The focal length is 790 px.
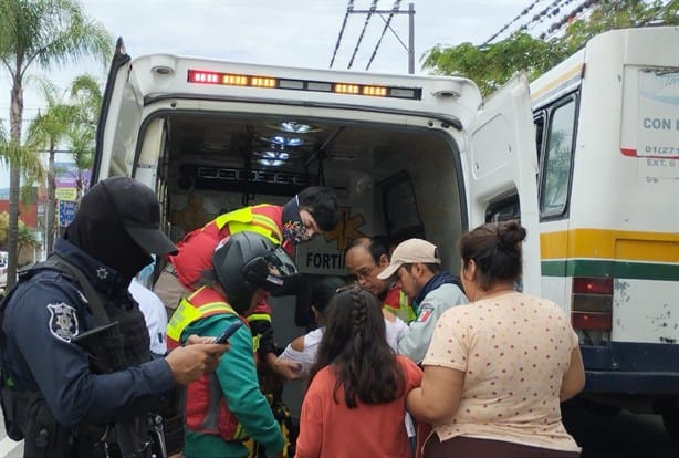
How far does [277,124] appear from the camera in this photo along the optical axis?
194 inches

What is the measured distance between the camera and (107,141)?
11.2 feet

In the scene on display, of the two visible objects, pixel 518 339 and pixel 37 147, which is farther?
pixel 37 147

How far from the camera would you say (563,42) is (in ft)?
41.9

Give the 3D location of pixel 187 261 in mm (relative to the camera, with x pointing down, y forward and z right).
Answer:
(162, 3896, -753)

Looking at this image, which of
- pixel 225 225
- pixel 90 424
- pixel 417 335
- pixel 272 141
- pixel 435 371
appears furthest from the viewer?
pixel 272 141

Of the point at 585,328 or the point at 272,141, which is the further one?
the point at 272,141

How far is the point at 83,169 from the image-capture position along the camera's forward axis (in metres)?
26.0

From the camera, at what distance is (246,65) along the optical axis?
3.99 metres

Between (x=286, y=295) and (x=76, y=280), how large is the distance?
4.15 meters

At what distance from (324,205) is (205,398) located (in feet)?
5.03

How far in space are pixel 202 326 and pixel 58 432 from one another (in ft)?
2.47

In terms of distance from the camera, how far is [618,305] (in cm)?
443

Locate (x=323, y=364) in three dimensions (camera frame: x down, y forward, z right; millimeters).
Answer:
(476, 2764, -56)

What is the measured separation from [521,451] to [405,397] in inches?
16.3

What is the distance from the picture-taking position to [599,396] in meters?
4.88

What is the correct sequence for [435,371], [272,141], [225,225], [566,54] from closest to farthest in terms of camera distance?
1. [435,371]
2. [225,225]
3. [272,141]
4. [566,54]

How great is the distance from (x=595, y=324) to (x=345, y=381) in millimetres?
2302

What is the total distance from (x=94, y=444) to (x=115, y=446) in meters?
0.12

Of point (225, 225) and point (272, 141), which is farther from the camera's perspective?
point (272, 141)

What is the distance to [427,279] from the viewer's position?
3754mm

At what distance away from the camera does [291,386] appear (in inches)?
223

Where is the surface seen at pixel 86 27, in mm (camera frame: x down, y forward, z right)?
(-4228, 16484, -5294)
